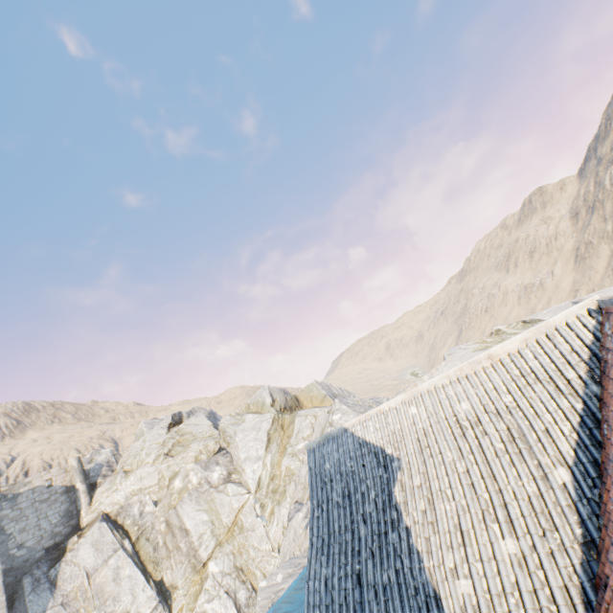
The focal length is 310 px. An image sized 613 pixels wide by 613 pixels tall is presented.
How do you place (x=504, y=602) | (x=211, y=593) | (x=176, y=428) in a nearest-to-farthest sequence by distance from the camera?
(x=504, y=602), (x=211, y=593), (x=176, y=428)

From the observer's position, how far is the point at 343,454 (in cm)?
803

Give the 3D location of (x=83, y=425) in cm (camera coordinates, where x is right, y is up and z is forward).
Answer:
(-5599, -2998, 7706)

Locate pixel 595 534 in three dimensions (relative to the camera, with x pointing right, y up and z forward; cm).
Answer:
(390, -308, 414)

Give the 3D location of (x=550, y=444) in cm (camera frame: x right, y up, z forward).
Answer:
(400, -227, 503)

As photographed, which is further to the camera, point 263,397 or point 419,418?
point 263,397

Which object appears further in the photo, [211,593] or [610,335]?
[211,593]

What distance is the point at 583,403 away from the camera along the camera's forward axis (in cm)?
498

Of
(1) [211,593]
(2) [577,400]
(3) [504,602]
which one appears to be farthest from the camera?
(1) [211,593]

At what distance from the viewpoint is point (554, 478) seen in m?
4.79

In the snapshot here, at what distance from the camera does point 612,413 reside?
13.9ft

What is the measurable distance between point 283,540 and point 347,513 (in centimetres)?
1861

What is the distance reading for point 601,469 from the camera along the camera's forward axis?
14.6 ft

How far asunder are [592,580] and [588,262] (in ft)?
238

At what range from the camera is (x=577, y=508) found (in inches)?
174

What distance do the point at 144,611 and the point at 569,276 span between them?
80378 millimetres

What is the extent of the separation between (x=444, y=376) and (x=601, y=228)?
244ft

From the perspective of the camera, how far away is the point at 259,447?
28547mm

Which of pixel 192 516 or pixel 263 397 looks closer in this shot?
pixel 192 516

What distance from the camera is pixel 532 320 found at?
26.0 meters

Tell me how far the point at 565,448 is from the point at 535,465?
519 mm

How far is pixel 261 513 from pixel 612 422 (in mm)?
26462

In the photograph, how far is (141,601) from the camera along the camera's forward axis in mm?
23328
